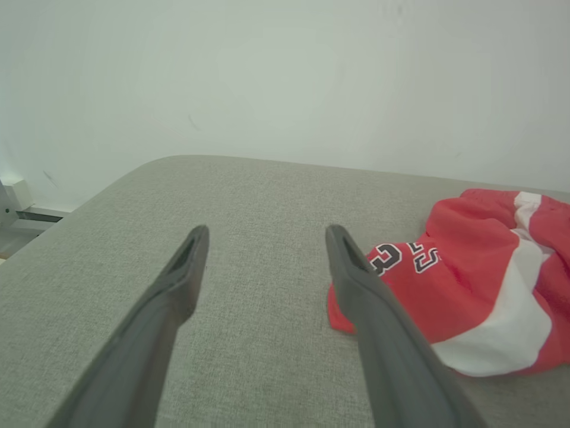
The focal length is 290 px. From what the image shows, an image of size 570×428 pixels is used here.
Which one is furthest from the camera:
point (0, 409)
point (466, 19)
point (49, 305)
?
point (466, 19)

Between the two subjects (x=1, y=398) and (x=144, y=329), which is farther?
(x=1, y=398)

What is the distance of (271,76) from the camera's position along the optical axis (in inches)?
24.03

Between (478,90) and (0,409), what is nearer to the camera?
(0,409)

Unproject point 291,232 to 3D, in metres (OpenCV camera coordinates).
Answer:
(0.007, 0.019, 0.311)

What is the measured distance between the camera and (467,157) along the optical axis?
0.642 metres

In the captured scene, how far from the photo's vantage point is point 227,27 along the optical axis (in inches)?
22.77

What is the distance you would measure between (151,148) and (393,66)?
1.888 feet

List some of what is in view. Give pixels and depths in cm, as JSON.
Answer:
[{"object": "shorts", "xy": [495, 285], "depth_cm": 18.1}]

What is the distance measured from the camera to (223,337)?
0.681ft

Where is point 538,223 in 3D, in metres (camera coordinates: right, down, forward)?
(0.220, 0.009, 0.256)

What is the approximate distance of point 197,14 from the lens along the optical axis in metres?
0.572

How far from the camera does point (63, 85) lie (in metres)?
0.659

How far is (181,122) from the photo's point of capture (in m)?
0.672

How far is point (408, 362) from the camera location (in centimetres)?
6.0

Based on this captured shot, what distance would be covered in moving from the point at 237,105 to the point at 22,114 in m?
0.595

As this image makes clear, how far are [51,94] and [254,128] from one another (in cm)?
52.5

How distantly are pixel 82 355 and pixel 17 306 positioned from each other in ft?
0.304
